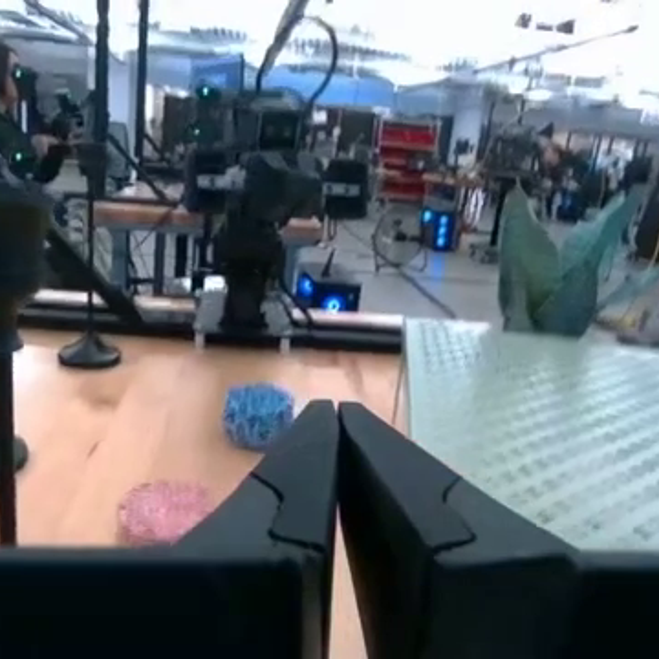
What planar nudge makes the fingers point straight at the pink speckled ball at pixel (163,509)? I need it in cm. Answer: Left by 8.2 centimeters, then down by 16.7 centimeters.
whats the distance gripper tips -> the patterned ball at pixel (260,405)
I need it in cm. Answer: 39.9 centimeters.
How much farther forward along the approach axis is the pink speckled ball at pixel (163,509) than the fingertips? I need it in cm. Answer: 19.2 centimeters.
